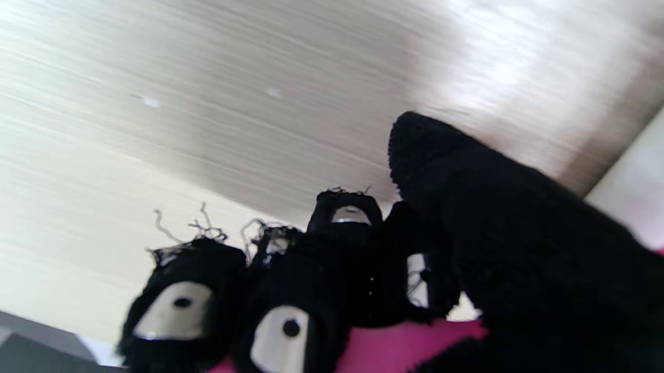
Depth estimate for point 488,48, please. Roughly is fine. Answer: 8cm
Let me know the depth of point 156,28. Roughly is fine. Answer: 9cm
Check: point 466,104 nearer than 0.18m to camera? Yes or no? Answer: Yes
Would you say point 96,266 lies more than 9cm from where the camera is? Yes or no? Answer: Yes
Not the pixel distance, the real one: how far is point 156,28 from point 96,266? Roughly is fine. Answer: 19cm
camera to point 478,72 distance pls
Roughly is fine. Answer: 9cm
